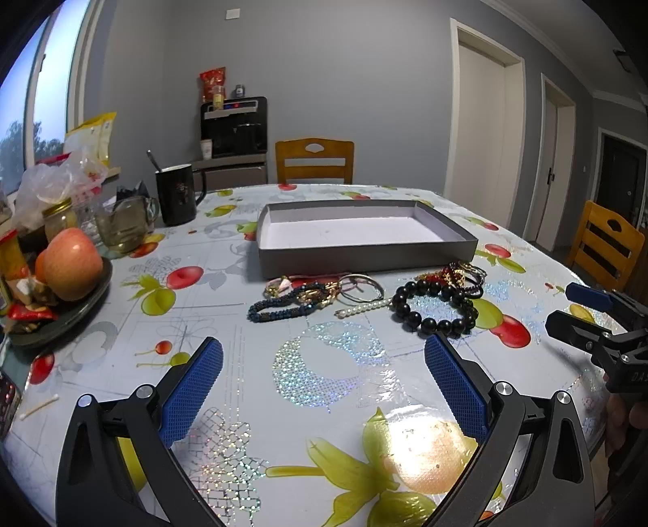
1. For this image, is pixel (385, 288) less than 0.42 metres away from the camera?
yep
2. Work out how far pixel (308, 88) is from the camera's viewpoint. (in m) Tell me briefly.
Measured from the camera, pixel (308, 88) is 1.204 metres away.
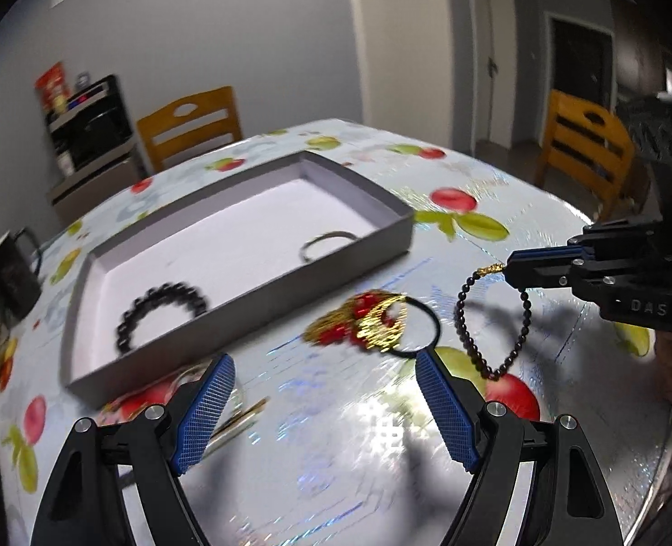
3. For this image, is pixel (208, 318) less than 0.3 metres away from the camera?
yep
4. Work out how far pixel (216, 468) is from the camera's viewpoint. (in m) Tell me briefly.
Measured from the camera, pixel (216, 468) is 0.112 metres away.
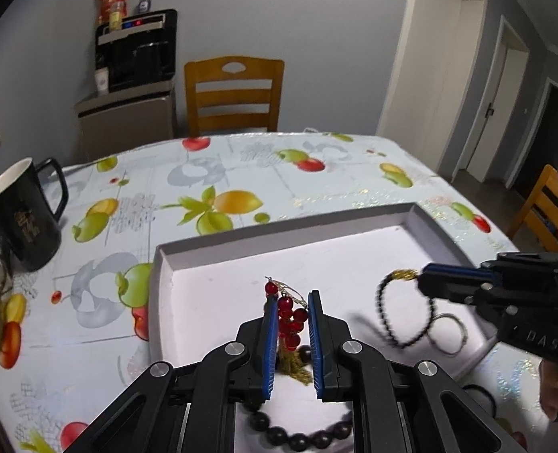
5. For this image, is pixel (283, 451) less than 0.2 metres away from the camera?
yep
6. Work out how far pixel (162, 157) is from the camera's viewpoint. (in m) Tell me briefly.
Measured from the camera, pixel (162, 157) is 0.391 metres away.
